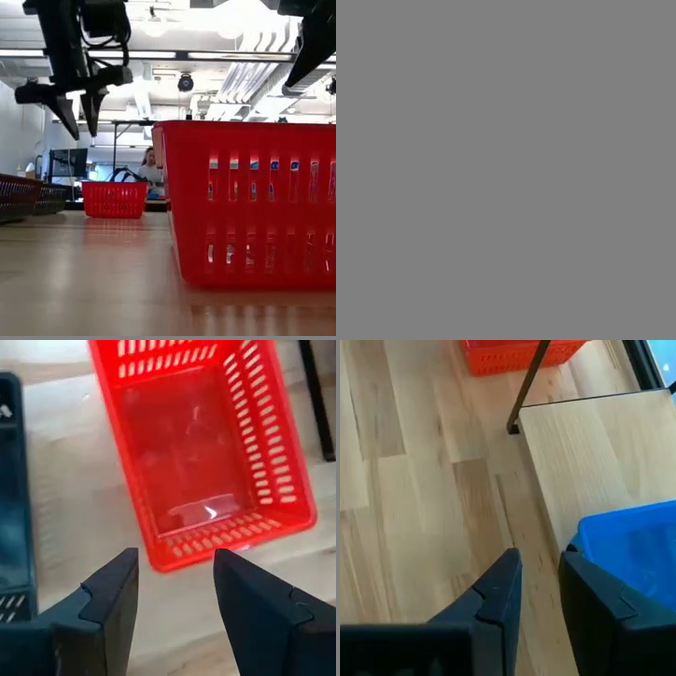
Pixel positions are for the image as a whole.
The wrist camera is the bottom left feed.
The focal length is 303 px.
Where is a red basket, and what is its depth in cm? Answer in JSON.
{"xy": [201, 444], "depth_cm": 24.3}
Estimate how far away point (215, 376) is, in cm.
24.3
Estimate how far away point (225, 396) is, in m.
0.244
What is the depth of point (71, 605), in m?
0.065
